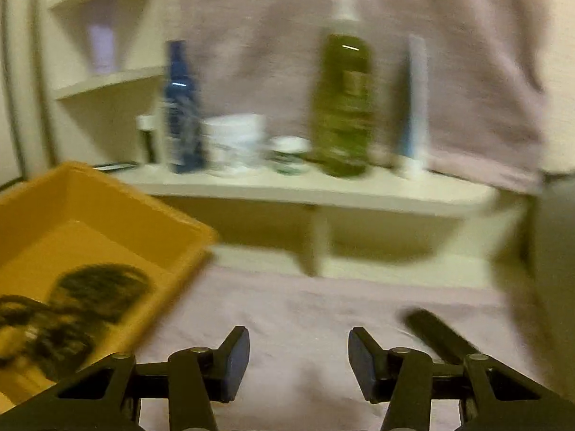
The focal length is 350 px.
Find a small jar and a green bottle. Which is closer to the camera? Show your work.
Small jar: at (290, 152), depth ≈ 34.1 cm
Green bottle: at (342, 98), depth ≈ 29.9 cm
Depths: 29.9 < 34.1
Closer: green bottle
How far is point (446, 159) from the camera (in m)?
0.328
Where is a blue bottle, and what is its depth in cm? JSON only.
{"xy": [182, 111], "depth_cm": 34.9}
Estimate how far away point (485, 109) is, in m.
0.295
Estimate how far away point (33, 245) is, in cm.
31.5
